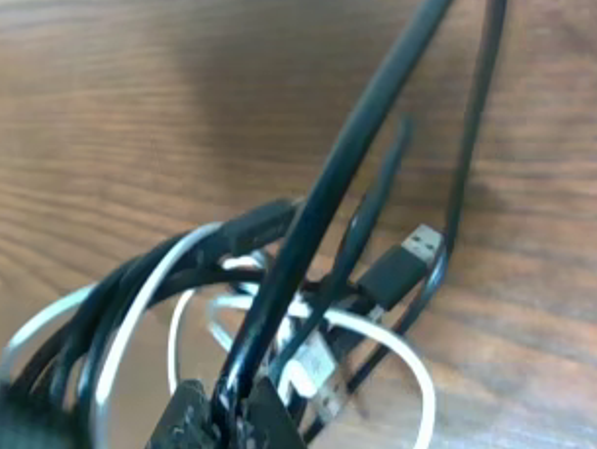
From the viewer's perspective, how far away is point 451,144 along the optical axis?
268 mm

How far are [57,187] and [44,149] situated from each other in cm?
3.5

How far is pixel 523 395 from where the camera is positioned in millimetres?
240

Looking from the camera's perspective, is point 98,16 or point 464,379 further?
point 98,16

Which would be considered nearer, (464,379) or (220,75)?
(464,379)

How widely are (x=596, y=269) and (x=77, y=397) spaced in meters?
0.178

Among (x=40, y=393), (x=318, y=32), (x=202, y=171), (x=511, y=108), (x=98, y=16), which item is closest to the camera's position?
(x=40, y=393)

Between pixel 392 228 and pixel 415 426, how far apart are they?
0.080 m

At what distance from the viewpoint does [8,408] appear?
0.470 ft

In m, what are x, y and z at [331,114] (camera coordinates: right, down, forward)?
(0.015, -0.052, 0.302)

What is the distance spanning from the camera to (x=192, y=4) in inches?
14.40

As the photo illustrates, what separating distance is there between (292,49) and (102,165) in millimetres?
147

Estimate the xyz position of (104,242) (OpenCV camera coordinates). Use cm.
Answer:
(-11.9, 1.1, 37.8)

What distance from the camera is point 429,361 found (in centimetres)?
26.0

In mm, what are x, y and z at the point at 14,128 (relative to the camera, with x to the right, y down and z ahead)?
(-214, -73, 454)

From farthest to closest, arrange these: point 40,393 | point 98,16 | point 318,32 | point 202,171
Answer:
1. point 98,16
2. point 202,171
3. point 318,32
4. point 40,393

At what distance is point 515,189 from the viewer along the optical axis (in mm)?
252

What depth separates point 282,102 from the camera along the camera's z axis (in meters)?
0.318

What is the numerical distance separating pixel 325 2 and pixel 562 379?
0.195 m

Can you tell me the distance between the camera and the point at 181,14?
37.0 cm

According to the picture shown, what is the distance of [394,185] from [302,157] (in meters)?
0.050

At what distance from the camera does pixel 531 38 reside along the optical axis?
25.7cm

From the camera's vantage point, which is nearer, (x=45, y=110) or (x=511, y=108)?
(x=511, y=108)
